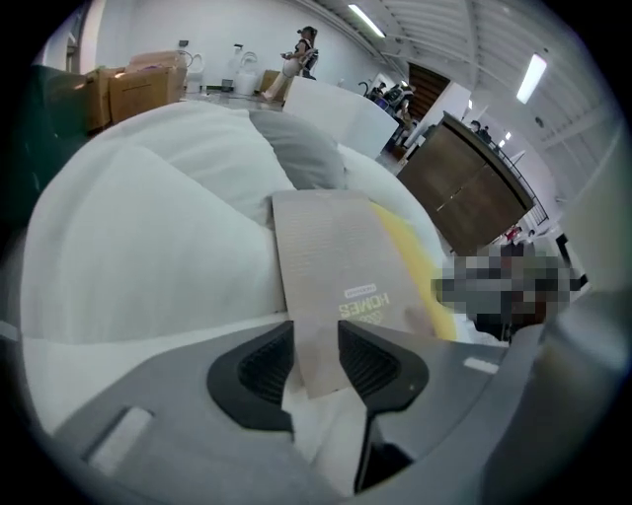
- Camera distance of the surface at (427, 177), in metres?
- Looks like 0.781 metres.
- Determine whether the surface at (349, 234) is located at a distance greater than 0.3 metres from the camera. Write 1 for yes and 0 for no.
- 0
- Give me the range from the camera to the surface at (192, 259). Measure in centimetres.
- Looks like 12.0 centimetres.
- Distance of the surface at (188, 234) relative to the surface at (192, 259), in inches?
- Close to 1.1 inches.
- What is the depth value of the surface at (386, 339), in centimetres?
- About 6.2 centimetres from the camera.
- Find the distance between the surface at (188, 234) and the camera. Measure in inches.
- 4.9 inches.
